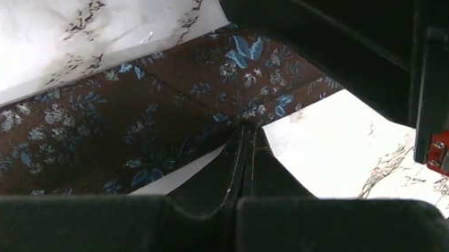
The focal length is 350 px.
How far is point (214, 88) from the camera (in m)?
0.140
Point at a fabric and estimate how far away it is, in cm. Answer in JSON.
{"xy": [107, 132], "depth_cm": 12.4}
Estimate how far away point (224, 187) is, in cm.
8.4
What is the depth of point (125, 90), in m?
0.124
